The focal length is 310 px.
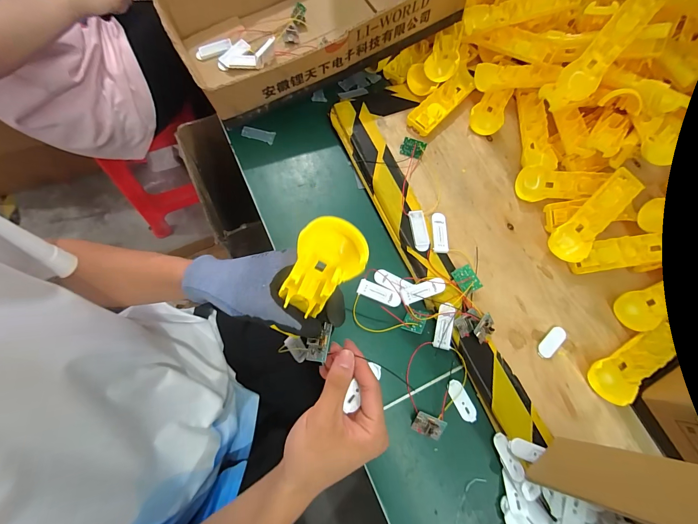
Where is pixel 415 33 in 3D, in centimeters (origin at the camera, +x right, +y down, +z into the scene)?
(10.0, -34.5, 46.7)

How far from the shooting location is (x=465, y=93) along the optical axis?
1.625 feet

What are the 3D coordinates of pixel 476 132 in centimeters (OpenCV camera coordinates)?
(20.6, -20.9, 49.7)

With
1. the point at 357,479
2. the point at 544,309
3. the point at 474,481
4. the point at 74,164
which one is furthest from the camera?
the point at 74,164

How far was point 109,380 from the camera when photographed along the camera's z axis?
0.896 feet

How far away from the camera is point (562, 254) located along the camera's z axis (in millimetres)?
421

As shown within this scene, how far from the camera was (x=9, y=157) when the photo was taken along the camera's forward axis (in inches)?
40.72

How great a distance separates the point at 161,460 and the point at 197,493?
72 millimetres

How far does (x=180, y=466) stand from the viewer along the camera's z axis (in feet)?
1.106

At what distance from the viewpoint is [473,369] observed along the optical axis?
381 mm

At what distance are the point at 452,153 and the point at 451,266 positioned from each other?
185 millimetres

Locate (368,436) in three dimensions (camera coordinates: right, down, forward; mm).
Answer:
(16, 143, 253)

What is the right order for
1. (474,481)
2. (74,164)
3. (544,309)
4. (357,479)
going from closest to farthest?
(474,481) → (544,309) → (357,479) → (74,164)

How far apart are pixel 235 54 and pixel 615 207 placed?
23.66 inches

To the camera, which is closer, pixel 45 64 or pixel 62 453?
pixel 62 453

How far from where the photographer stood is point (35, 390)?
0.210 metres

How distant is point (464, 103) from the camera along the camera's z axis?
0.508 meters

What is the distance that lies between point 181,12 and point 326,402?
605 mm

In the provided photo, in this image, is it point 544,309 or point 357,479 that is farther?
point 357,479

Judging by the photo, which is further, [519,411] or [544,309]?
[544,309]

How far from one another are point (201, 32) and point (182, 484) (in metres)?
0.646

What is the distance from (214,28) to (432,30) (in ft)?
1.163

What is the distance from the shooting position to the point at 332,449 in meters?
0.248
